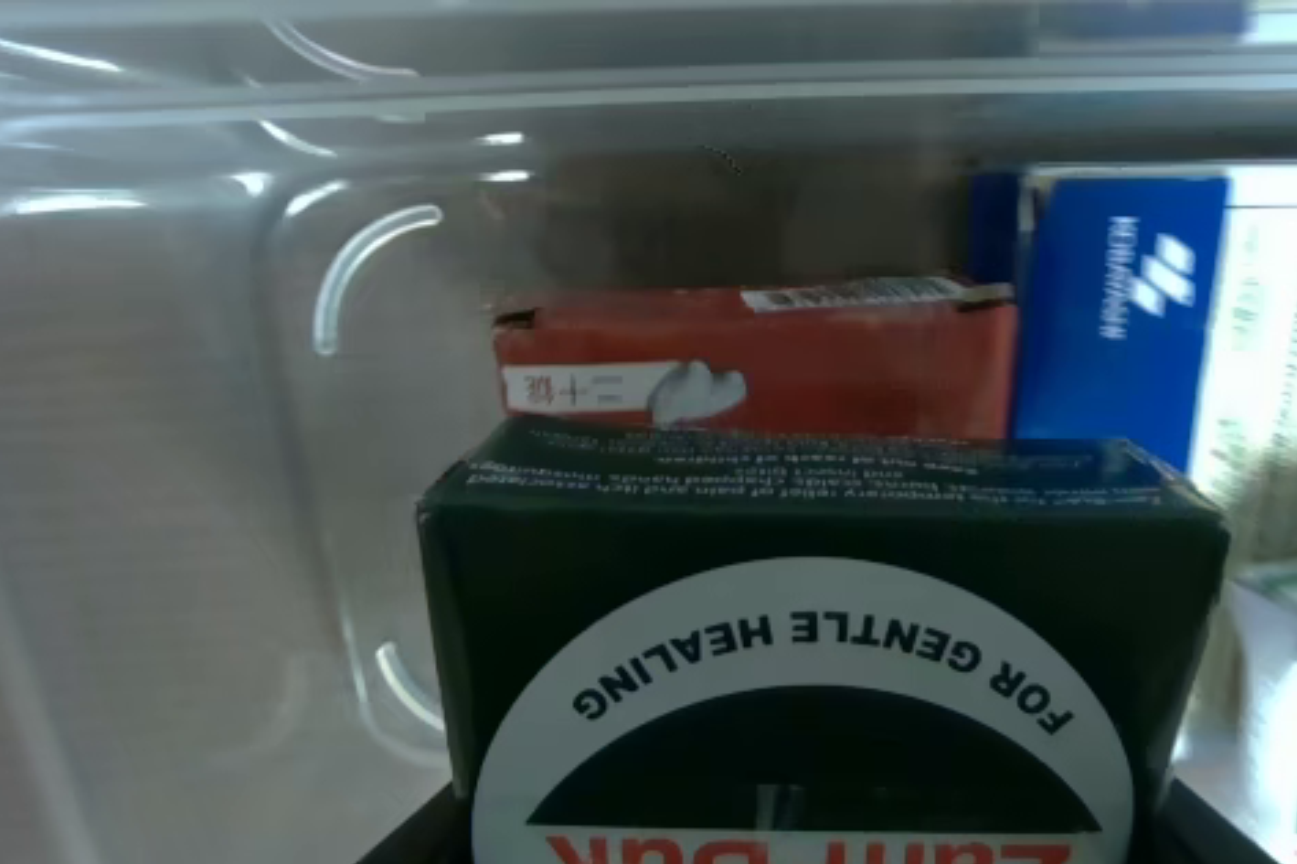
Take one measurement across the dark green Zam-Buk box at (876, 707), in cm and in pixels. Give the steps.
Actual size ≈ 5.8 cm
Endpoints: (444, 699), (1179, 714)
Size in pixels = sqrt((1179 - 444)^2 + (714 - 699)^2) = 735 px
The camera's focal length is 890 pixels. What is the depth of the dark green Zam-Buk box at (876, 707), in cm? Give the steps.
Distance = focal length * actual size / size in pixels = 890 * 5.8 / 735 = 7.0 cm
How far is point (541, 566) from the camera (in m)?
0.07
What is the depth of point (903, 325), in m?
0.12
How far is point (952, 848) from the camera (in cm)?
7.3
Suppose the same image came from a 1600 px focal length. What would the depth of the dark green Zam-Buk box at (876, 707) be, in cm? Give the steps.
Distance = focal length * actual size / size in pixels = 1600 * 5.8 / 735 = 12.6 cm
